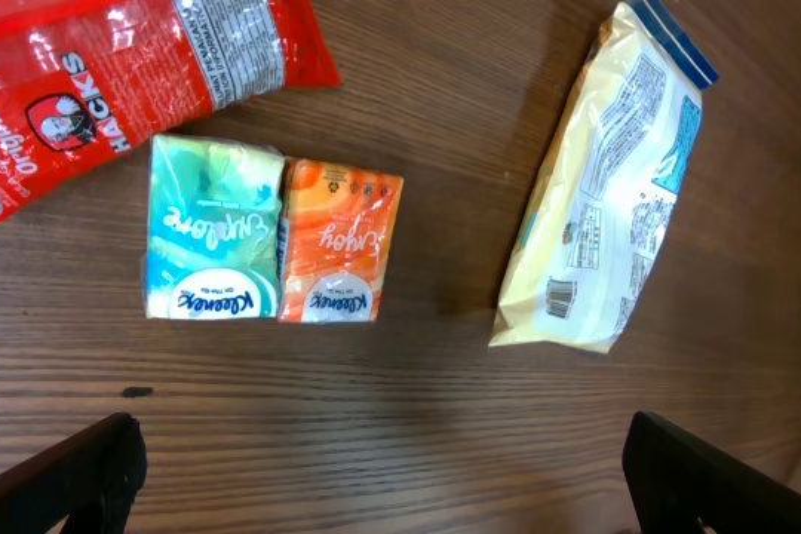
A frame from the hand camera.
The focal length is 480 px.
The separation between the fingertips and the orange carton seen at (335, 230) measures 13.4 centimetres.
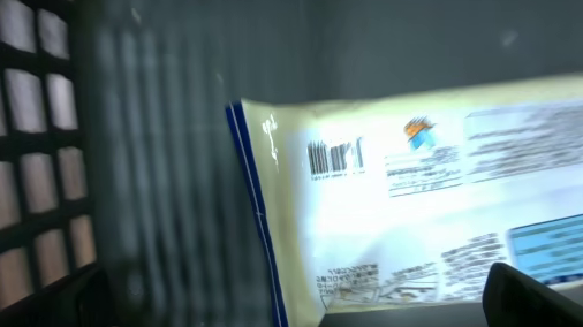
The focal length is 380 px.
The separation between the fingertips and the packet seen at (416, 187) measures 13.1 centimetres.
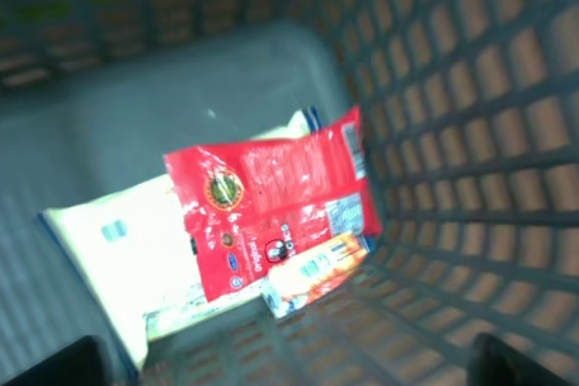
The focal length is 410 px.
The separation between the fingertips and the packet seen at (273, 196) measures 22.1 centimetres.
